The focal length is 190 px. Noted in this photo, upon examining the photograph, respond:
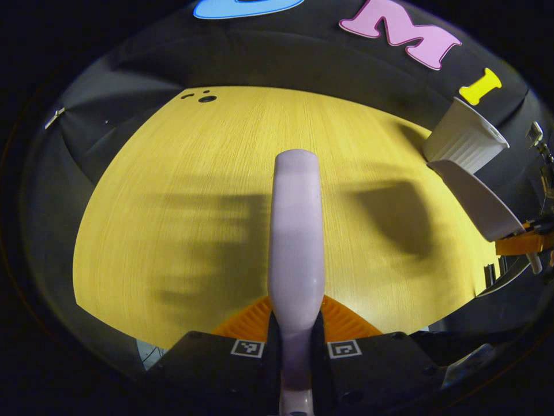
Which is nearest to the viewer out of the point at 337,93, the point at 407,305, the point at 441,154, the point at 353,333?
the point at 353,333

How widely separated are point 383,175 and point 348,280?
23.1 centimetres

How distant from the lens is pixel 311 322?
8.9 centimetres

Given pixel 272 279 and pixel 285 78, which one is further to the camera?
pixel 285 78

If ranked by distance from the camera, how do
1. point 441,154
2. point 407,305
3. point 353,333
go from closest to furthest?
point 353,333, point 407,305, point 441,154

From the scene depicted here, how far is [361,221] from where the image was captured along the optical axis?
240 millimetres

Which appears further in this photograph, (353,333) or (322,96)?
(322,96)

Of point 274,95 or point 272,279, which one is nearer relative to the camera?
point 272,279

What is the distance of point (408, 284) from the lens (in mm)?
189

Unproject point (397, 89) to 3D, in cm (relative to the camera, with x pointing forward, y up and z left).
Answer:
(38.4, 45.3, -38.1)

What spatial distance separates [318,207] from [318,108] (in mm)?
423

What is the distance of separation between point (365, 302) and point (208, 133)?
1.311ft

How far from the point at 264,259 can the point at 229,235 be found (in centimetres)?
5.2

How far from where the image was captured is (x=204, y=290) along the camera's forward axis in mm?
173

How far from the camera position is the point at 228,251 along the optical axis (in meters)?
0.201

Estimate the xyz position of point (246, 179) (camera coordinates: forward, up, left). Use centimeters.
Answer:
(26.0, 4.7, 4.4)

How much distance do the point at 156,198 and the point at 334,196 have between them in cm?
26.3

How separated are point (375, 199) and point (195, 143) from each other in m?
0.330

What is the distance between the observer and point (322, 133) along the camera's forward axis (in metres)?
0.346

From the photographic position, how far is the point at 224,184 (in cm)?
25.2

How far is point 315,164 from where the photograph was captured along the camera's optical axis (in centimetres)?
13.7

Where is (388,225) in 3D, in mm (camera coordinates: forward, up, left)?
(240, -29, -166)

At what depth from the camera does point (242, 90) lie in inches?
17.22
